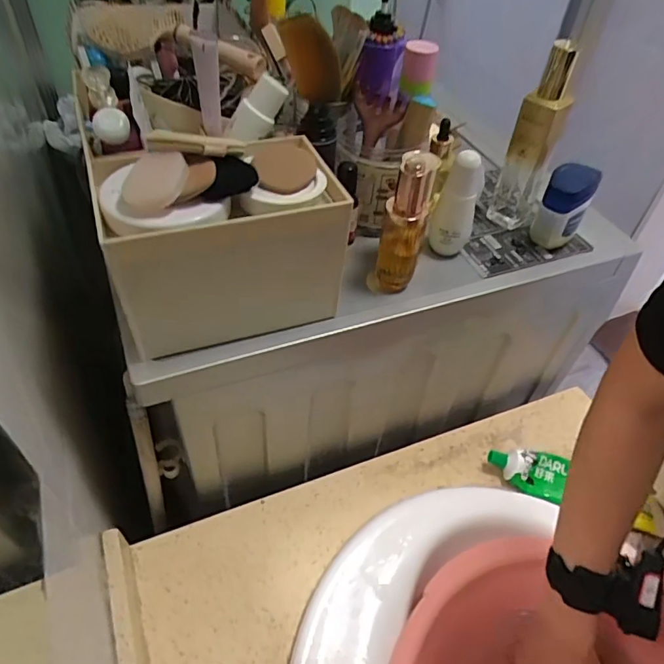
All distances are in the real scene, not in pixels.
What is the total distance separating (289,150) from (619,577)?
445 millimetres

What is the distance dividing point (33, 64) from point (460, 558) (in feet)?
4.227

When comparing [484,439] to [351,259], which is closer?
[351,259]

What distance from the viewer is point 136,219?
0.351m

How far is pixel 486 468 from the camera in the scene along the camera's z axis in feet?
2.066

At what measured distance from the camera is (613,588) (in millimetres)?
422

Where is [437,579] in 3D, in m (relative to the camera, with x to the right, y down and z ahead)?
(0.107, 0.250, 0.519)

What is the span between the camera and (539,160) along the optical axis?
20.98 inches

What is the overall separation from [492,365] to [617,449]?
0.835ft

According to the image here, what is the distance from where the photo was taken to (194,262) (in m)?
0.377

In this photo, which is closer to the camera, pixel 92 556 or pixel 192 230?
pixel 192 230

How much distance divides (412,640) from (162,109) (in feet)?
2.000

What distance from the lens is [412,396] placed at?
2.023 feet

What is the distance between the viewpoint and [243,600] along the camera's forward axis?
50.7cm

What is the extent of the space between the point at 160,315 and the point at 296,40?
32.9 cm

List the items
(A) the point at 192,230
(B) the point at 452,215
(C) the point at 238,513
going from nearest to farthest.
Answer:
(A) the point at 192,230, (B) the point at 452,215, (C) the point at 238,513

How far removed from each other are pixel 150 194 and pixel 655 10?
136.2 centimetres

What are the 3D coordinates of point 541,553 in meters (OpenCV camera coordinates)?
(0.220, 0.233, 0.541)

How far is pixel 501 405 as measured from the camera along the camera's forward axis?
0.727m

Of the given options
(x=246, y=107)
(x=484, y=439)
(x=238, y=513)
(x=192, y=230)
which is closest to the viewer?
(x=192, y=230)

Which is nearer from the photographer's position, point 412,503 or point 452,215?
point 452,215

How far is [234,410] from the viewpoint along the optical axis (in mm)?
493

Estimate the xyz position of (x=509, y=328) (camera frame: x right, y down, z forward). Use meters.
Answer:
(0.201, -0.004, 0.580)
